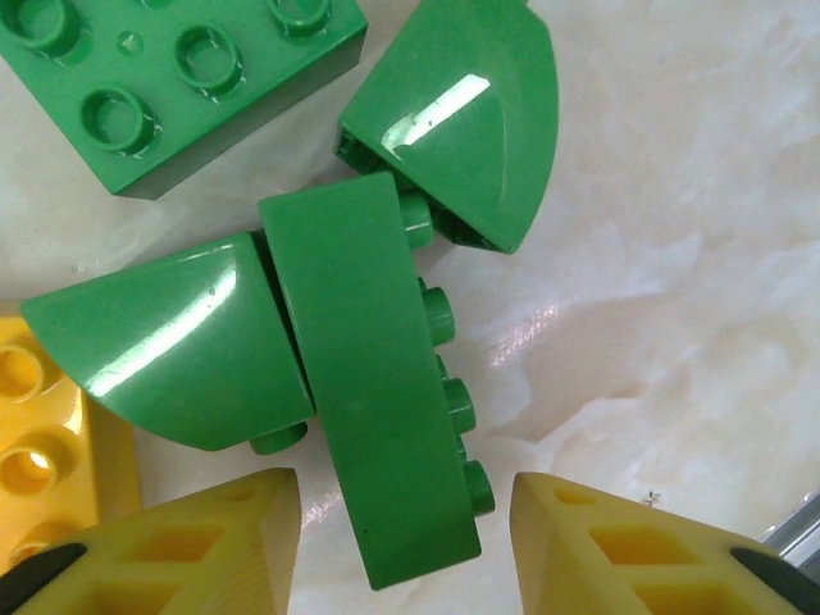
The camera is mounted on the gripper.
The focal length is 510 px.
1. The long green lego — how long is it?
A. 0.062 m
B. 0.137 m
A. 0.062 m
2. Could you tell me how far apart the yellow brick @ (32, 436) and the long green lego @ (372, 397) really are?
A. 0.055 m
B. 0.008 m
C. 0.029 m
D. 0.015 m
A. 0.055 m
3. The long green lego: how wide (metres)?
0.019 m
